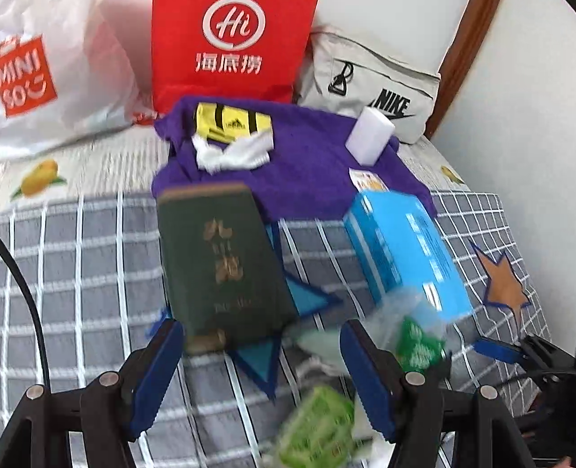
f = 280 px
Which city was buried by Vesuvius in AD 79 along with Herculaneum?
Pompeii was buried by the eruption of Vesuvius.
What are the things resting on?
They are on a surface with a pale covering patterned with small diamonds and stars.
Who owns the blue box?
Can't tell from the photo.
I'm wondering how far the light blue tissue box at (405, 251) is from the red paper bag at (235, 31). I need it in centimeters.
35.2 cm
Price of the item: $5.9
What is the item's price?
The item's price is $5.9.
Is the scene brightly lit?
Yes, the scene is brightly lit.
